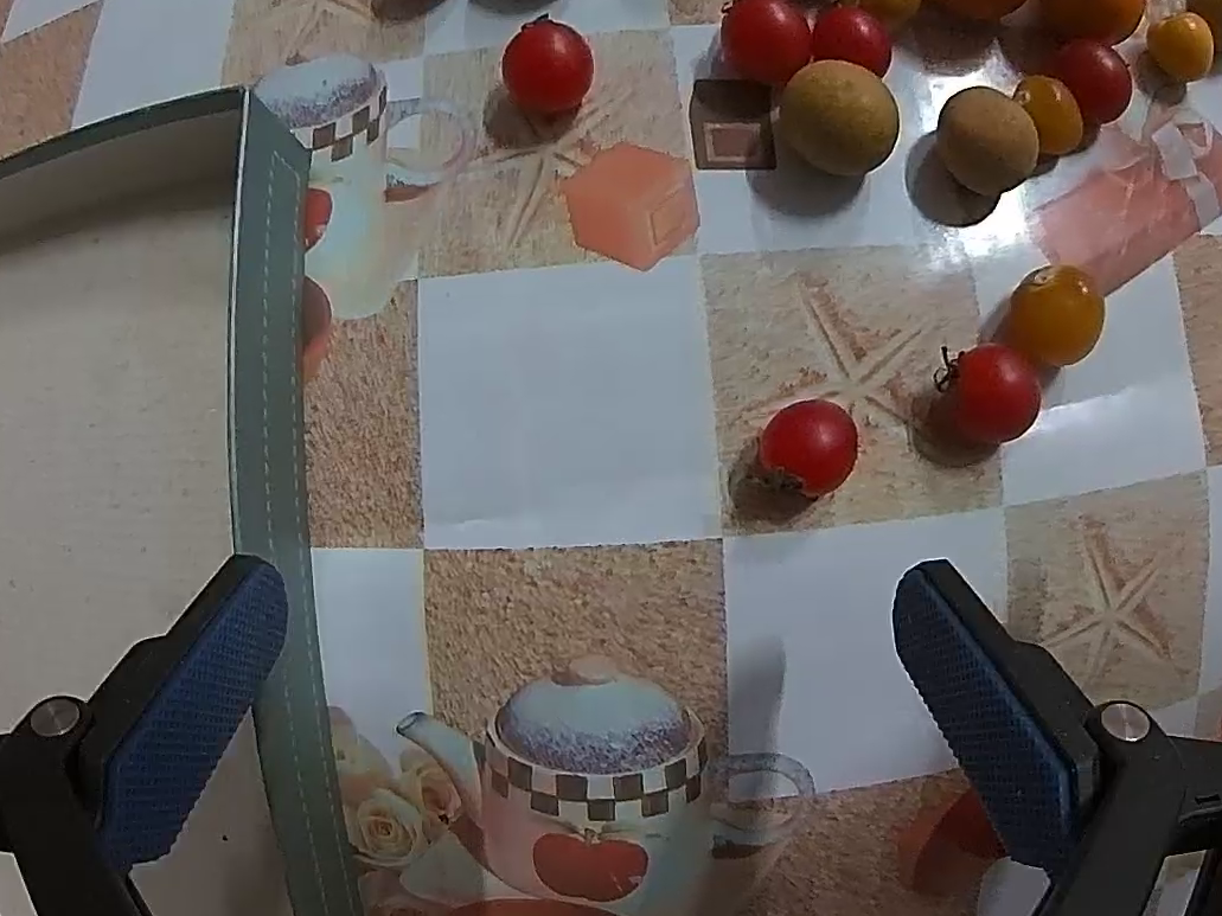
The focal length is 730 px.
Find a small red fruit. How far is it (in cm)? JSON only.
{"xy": [805, 449], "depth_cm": 13.7}
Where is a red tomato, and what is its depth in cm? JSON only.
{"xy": [549, 58], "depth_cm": 15.8}
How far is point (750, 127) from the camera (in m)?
0.17
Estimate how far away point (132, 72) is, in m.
0.20
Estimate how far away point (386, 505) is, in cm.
16.0
